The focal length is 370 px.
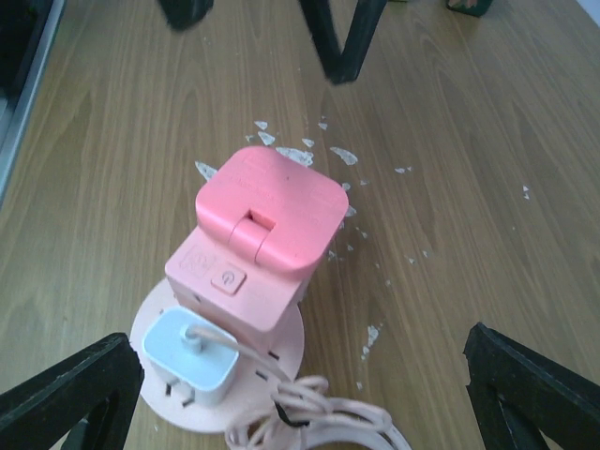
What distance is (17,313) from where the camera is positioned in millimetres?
231

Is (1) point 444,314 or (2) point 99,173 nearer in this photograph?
(1) point 444,314

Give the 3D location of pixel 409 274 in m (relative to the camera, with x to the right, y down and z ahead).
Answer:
(0.083, 0.037, 0.284)

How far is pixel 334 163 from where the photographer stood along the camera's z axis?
32.9cm

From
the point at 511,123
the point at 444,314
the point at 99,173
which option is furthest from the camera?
the point at 511,123

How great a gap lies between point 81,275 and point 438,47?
451 millimetres

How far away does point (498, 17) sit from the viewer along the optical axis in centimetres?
50.2

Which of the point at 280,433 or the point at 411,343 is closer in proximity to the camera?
the point at 280,433

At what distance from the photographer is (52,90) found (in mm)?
328

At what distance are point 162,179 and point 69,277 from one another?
0.10 m

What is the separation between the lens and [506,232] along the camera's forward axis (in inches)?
12.49

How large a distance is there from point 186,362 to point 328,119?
0.27m

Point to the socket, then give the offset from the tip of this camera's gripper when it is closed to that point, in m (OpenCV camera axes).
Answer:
[267,229], offset (-0.016, -0.032, 0.073)

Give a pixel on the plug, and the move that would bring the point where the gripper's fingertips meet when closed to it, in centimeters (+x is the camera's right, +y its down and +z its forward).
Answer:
(190,363), offset (-5.0, 2.9, 6.9)

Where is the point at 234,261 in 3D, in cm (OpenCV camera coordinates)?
(-3.2, 1.6, 17.4)

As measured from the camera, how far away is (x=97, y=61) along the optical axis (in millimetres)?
355

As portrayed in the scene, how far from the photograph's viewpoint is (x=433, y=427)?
0.23m

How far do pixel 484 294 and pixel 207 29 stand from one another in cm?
38.4

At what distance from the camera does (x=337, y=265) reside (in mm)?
279

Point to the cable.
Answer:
[324, 427]
